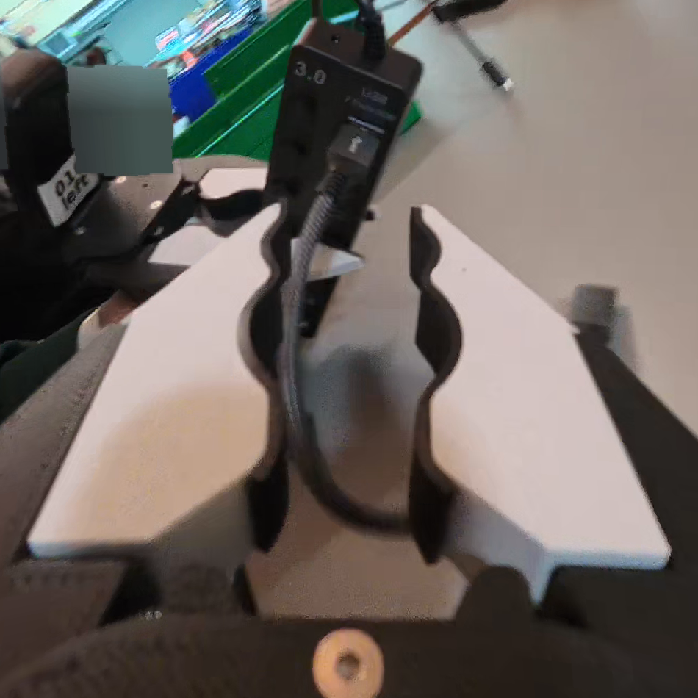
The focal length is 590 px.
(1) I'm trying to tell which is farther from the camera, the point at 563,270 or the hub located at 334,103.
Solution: point at 563,270
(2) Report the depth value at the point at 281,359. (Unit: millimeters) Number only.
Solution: 183
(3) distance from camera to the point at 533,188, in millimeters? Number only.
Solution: 331
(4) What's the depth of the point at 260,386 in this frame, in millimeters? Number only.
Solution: 86
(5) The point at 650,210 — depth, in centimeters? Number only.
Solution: 26.0
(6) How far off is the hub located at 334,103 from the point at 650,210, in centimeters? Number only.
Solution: 15.4
